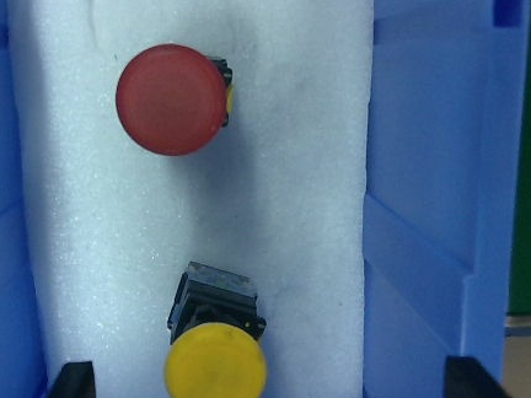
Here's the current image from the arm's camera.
For the hand to aim right at the red button seen at (170, 89), up or down according to its camera?
1) down
2) up
2) up
How far ahead along the tool axis is the red button seen at (170, 89) from the TCP?
1) 0.9 centimetres
2) 8.4 centimetres
3) 4.1 centimetres
4) 1.9 centimetres
3) 4.1 centimetres
How far to go forward till I'm level with the yellow button seen at (215, 365)?
1) 9.2 centimetres
2) 4.7 centimetres
2) 4.7 centimetres
Relative to my fingertips, how far to the side is the yellow button seen at (215, 365) in centimeters?
1.5 centimetres left
Looking at the image, how far left or right of the fingertips is the red button seen at (170, 89)?
1) 3.0 centimetres right
2) 3.0 centimetres left
2) 3.0 centimetres left
